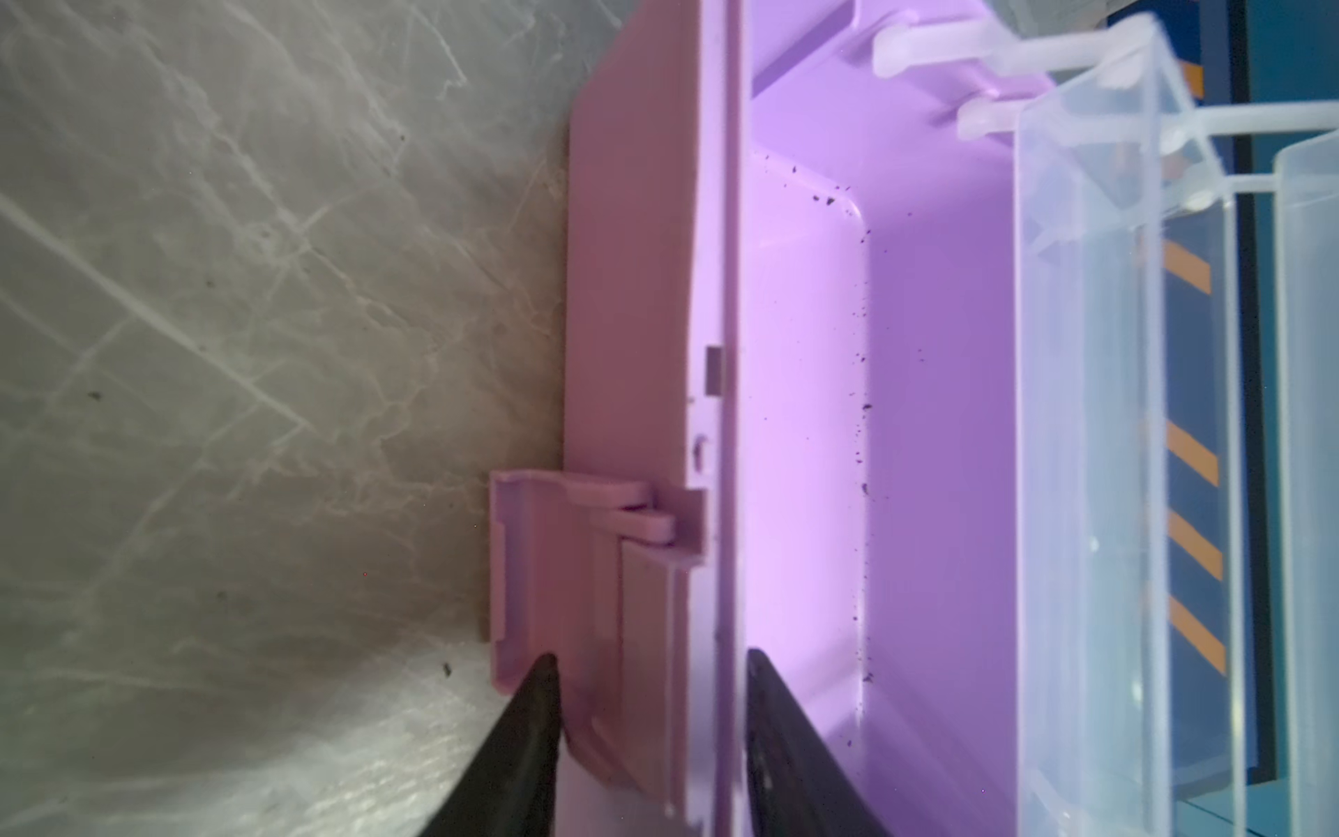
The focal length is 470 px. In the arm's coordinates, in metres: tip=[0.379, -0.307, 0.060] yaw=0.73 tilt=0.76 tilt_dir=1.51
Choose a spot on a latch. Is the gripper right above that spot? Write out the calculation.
Latch: pixel (551, 579)
Going straight down, the gripper lands at: (562, 614)
Error right in the picture: about -0.014 m
Error up in the picture: about 0.018 m
Picture right, in the arm's axes = (cos(yaw), sin(yaw)) = (cos(0.73), sin(0.73)) = (0.745, 0.667)
Picture up, in the arm's axes = (-sin(yaw), cos(yaw)) = (-0.667, 0.745)
Move = error right * picture right + error up * picture up = -0.014 * (0.745, 0.667) + 0.018 * (-0.667, 0.745) = (-0.022, 0.004) m
Goal = tip + move = (0.379, -0.307) + (-0.022, 0.004) = (0.357, -0.303) m
Distance to move = sqrt((-0.022)^2 + 0.004^2) = 0.022 m
Lined up (within 0.02 m)? 0.022 >= 0.02, so no
